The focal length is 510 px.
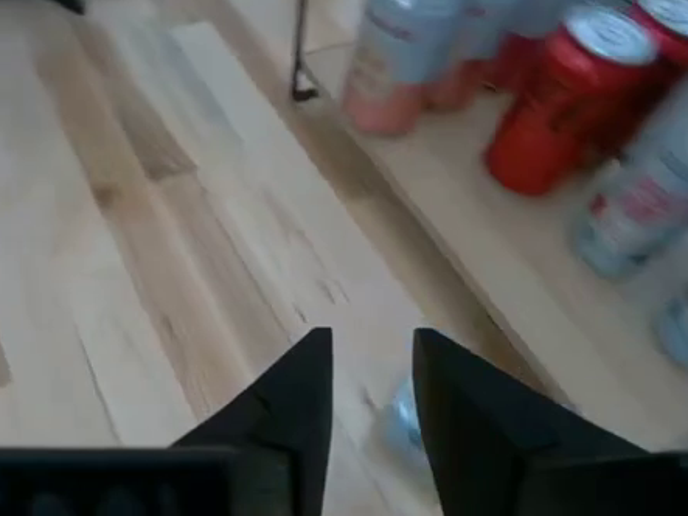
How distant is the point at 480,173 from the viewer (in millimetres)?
405

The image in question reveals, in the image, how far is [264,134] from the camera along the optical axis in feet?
1.484

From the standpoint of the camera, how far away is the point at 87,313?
1.095ft

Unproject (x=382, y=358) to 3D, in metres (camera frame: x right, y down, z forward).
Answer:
(0.027, 0.070, 0.355)

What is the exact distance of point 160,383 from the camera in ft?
1.042

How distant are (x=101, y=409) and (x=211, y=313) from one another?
92 mm

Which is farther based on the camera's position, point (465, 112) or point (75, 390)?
point (465, 112)

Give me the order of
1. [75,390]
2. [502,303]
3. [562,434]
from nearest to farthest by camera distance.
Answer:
[562,434]
[75,390]
[502,303]

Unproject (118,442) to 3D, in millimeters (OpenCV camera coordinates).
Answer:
(-135, 110, 294)

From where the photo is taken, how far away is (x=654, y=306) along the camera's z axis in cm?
36.2

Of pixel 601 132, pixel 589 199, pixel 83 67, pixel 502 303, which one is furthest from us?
pixel 83 67

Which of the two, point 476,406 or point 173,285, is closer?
point 476,406

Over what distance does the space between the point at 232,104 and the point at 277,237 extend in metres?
0.152

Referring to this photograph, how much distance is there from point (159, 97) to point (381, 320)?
287 mm

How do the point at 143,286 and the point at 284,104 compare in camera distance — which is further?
the point at 284,104

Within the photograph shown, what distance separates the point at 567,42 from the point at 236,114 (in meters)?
0.277

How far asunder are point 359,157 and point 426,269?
12.4 cm

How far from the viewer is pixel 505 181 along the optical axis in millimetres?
391

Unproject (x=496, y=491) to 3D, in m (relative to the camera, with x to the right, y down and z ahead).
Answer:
(0.021, 0.032, 0.070)

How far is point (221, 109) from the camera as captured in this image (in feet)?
1.508

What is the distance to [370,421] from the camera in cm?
32.9

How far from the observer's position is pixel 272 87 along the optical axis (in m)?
0.488

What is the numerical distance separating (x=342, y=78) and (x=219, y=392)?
281 mm
